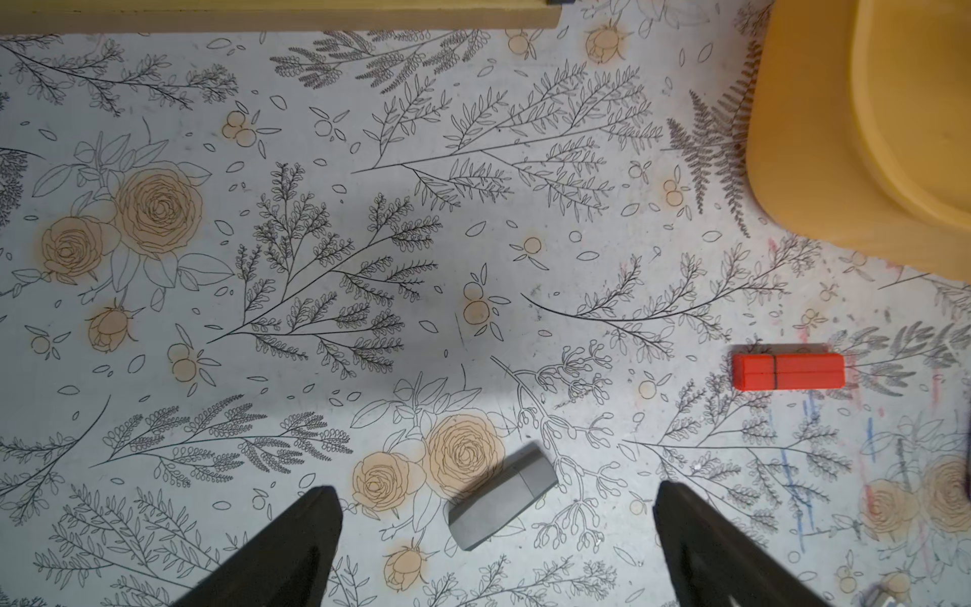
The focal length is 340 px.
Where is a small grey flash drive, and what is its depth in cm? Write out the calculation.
Pixel: (497, 502)
Endpoints: (453, 537), (548, 461)
Size in the image = sqrt((548 - 453)^2 + (537 - 461)^2) = 122 px
Physical size: about 5.4 cm
Distance = focal length * physical size / size in the image = 340 * 5.4 / 122 = 15.0 cm
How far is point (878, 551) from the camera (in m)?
0.175
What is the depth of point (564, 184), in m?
0.174
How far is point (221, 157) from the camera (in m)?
0.163
